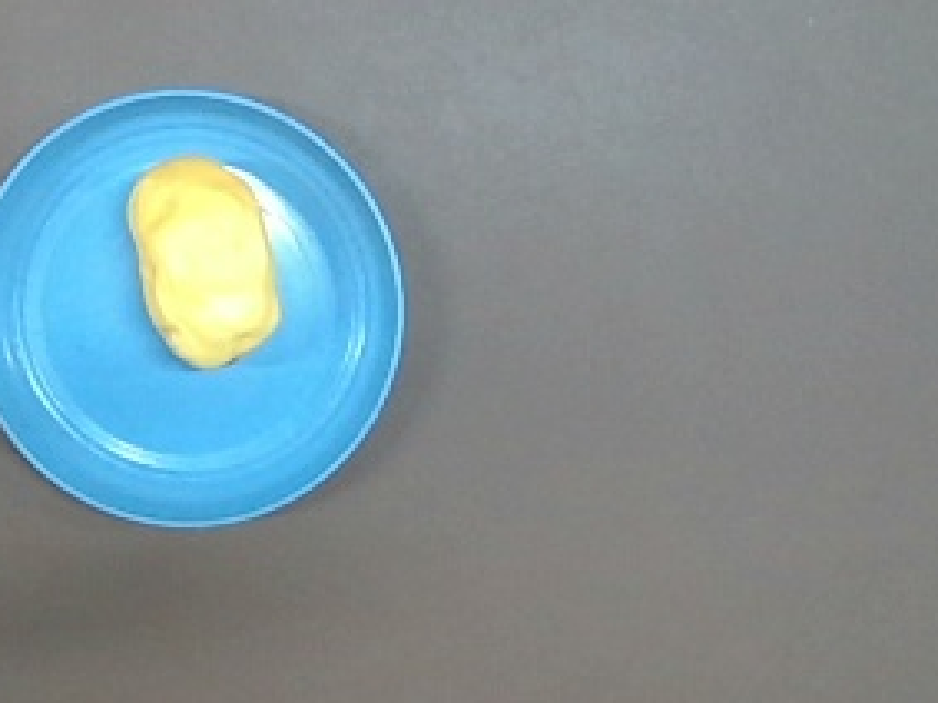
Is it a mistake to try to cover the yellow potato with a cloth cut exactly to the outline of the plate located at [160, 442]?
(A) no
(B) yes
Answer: (A) no
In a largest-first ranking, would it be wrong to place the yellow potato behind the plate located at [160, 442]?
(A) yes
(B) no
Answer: (B) no
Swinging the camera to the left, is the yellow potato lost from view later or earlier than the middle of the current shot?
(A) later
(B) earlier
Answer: (A) later
